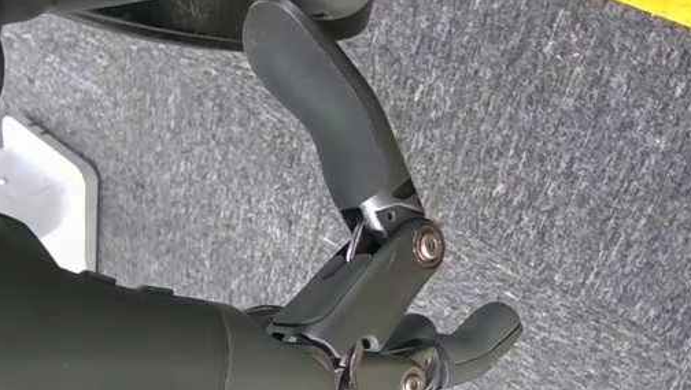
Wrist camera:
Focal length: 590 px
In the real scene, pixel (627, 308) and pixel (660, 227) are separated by 10.6 centimeters, point to point.
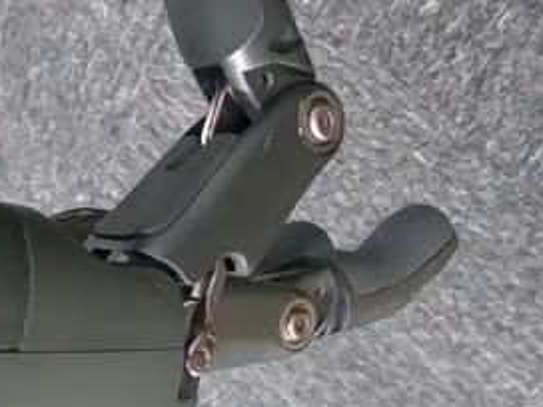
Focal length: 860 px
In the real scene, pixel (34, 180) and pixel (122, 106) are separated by 23.5 centimeters, point to point.
